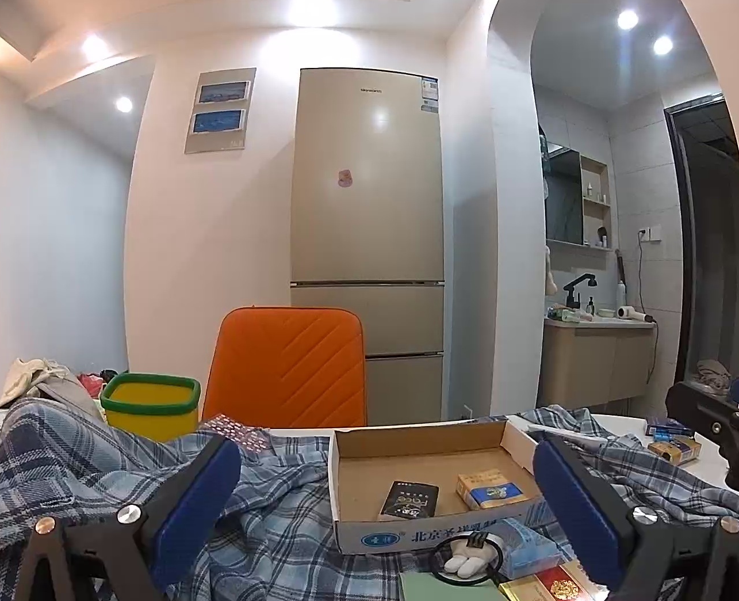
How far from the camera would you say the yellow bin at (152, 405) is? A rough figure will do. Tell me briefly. 36 cm from the camera.
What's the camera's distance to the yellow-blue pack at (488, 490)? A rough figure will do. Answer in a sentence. The camera is 31 cm from the yellow-blue pack at (488, 490).
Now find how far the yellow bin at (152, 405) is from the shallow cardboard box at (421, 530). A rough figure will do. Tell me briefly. 33 cm
